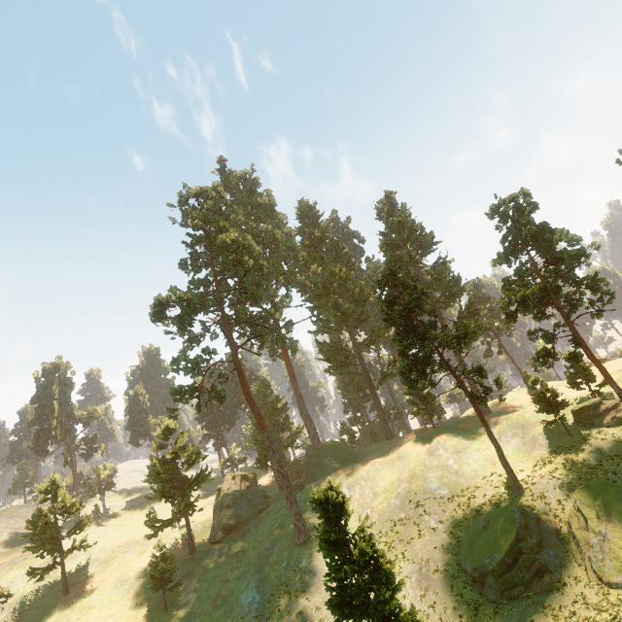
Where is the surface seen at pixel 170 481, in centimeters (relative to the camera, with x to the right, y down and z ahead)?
(-1849, 2245, 4094)

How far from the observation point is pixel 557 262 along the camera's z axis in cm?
2758

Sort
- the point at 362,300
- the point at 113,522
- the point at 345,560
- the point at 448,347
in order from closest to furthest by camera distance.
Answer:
the point at 345,560
the point at 448,347
the point at 362,300
the point at 113,522

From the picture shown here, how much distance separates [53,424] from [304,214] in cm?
6560

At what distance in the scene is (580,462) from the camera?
2659cm

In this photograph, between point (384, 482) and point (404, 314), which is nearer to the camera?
point (404, 314)

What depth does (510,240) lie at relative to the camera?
29.2 meters

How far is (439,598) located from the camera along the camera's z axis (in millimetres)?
24422

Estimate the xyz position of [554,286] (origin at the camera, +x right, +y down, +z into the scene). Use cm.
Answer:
(2079, -212, 2656)

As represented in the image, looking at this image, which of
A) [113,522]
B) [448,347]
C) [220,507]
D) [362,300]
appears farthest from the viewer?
[113,522]

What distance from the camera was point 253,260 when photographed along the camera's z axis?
139ft

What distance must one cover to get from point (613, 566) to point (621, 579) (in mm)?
650

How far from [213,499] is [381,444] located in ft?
112

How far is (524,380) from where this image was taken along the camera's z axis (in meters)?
50.0

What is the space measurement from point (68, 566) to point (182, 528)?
15319mm

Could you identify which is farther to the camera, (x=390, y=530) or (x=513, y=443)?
(x=513, y=443)

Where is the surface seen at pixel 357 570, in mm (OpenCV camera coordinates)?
(2173, 12193, 14641)

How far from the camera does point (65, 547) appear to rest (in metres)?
49.2

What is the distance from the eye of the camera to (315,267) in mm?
53750

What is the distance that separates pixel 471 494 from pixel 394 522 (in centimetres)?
835

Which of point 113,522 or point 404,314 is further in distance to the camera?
point 113,522

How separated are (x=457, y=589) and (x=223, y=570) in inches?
967

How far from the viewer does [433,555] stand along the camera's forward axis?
88.3ft
